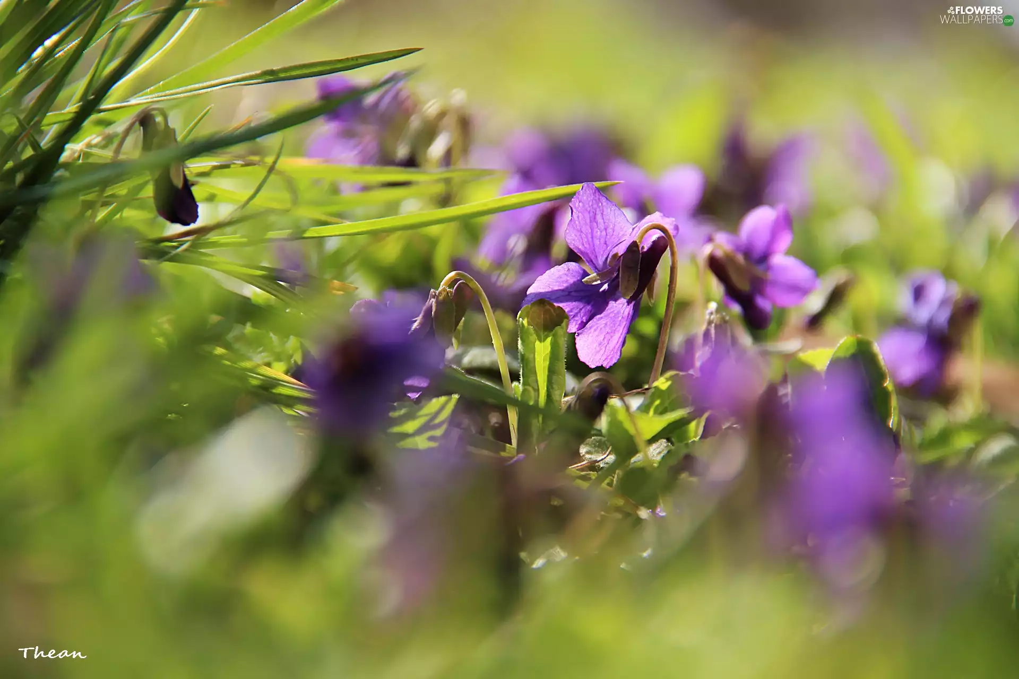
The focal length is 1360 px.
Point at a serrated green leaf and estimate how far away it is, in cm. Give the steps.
Location: (541, 363)
Edge pixels: (536, 442), (544, 299)
Size in the image = sqrt((544 - 536)**2 + (442 - 299)**2) = 143 px
Real size ~ 1.7 cm
Distance from the camera = focal length * real size / size in the image = 1360 * 1.7 / 143 = 16.2 cm
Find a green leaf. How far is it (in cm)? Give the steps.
Location: (409, 218)
Edge pixels: (202, 245), (611, 184)
Size in the image = sqrt((611 - 202)**2 + (245 - 184)**2) = 414 px
Real size ~ 5.1 cm
Distance from the camera = focal length * real size / size in the image = 1360 * 5.1 / 414 = 16.8 cm
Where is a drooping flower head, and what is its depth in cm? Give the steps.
Location: (610, 276)
Edge pixels: (587, 364), (613, 202)
Size in the image = sqrt((613 - 587)**2 + (364 - 202)**2) = 164 px
Real size ~ 2.0 cm
Distance from the camera = focal length * real size / size in the image = 1360 * 2.0 / 164 = 16.6 cm
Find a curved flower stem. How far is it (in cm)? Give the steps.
Location: (494, 342)
Edge pixels: (461, 271), (515, 448)
Size in the image = sqrt((515 - 461)**2 + (448 - 271)**2) = 185 px
Real size ~ 2.2 cm
Distance from the camera = focal length * real size / size in the image = 1360 * 2.2 / 185 = 16.2 cm
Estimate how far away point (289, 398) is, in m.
0.15
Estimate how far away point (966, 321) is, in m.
0.20
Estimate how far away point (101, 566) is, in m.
0.11
